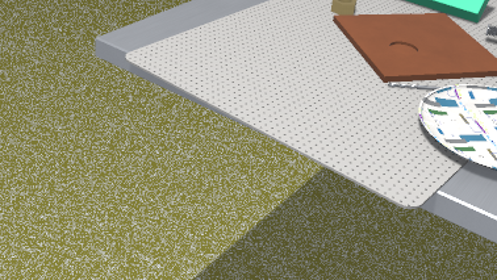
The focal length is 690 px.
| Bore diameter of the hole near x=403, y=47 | 3.7 centimetres |
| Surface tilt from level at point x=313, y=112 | 0 deg |
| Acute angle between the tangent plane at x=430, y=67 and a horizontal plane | 2 deg |
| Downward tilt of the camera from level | 34 deg |
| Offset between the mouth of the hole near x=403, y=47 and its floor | 0.4 centimetres |
